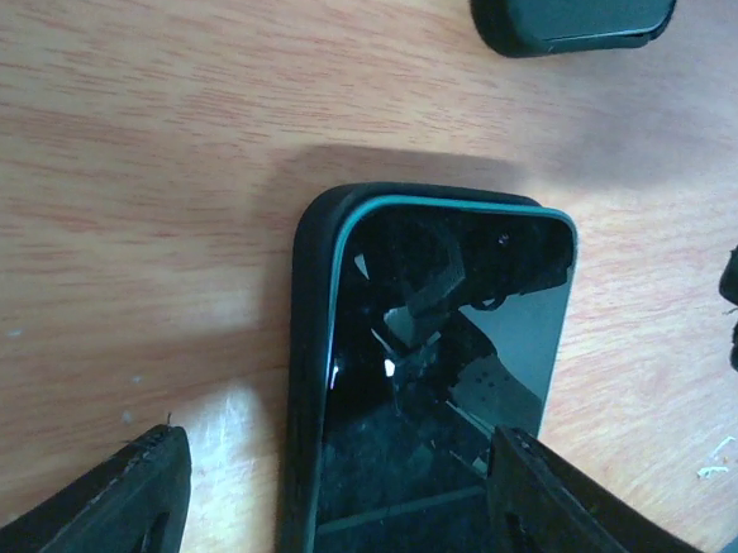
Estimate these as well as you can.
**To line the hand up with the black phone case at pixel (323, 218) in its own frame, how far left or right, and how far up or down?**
left: 0.1 in / up: 1.6 in

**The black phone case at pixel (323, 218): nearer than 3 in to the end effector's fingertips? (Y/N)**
Y

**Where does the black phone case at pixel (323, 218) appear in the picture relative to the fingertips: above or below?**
above

